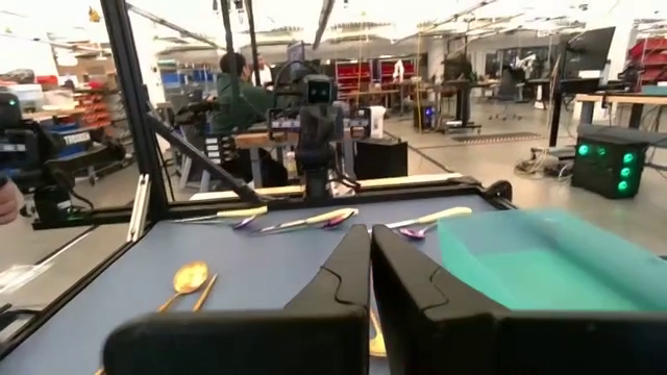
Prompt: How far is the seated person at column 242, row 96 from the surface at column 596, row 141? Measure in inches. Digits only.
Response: 117.9

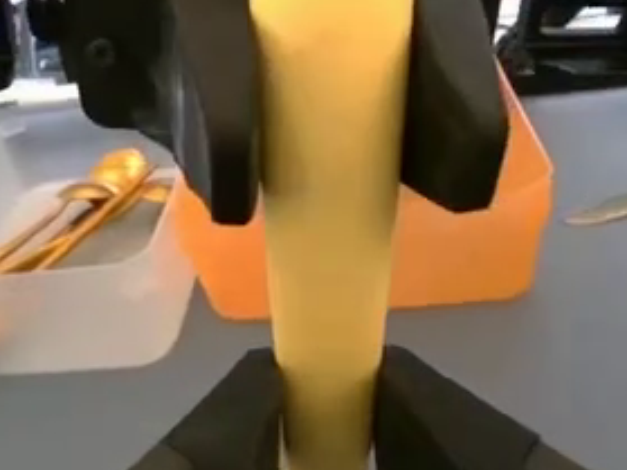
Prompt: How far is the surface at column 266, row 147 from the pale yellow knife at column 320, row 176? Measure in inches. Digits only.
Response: 0.3

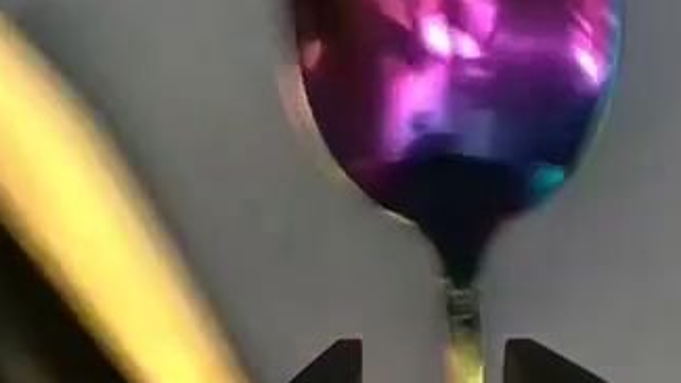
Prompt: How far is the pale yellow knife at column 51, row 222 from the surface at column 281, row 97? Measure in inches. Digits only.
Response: 1.9

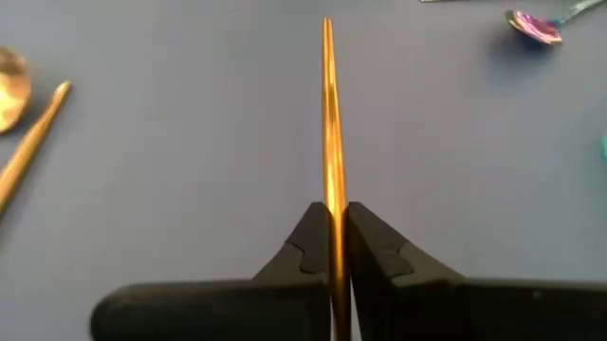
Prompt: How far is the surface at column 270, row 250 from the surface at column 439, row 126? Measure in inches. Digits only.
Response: 4.9

